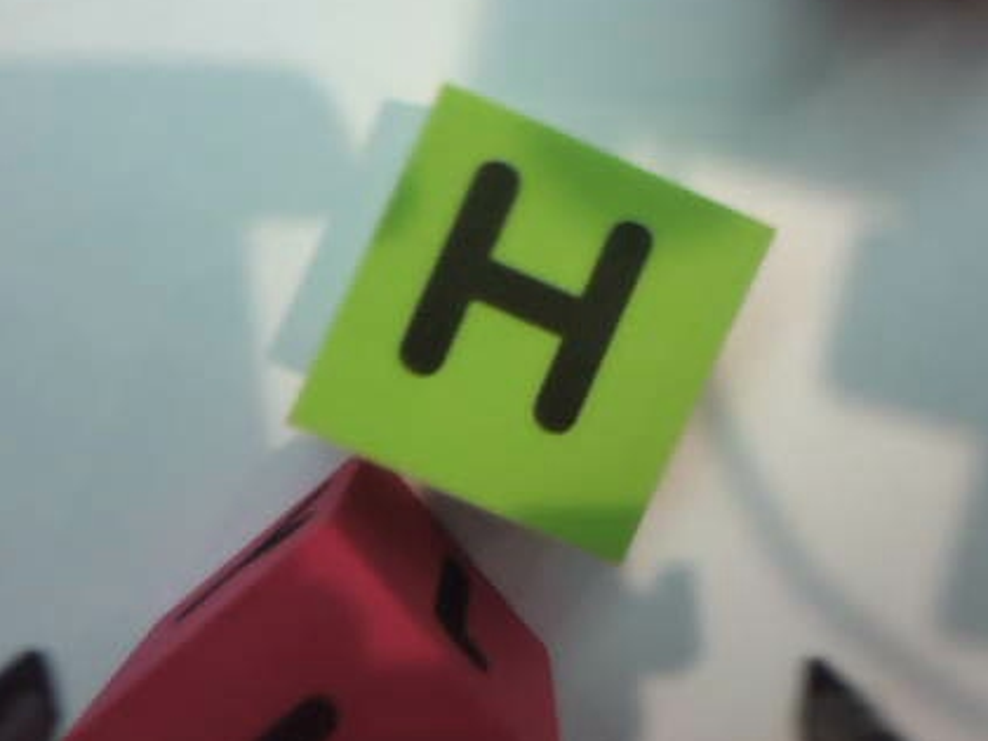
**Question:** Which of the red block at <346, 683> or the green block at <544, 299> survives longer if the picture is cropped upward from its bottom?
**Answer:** the green block

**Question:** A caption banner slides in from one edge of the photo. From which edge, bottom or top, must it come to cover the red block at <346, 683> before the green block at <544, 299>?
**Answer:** bottom

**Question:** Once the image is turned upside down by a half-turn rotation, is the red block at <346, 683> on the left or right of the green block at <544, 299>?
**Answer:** right

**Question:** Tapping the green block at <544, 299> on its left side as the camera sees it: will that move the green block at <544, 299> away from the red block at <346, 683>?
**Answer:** yes

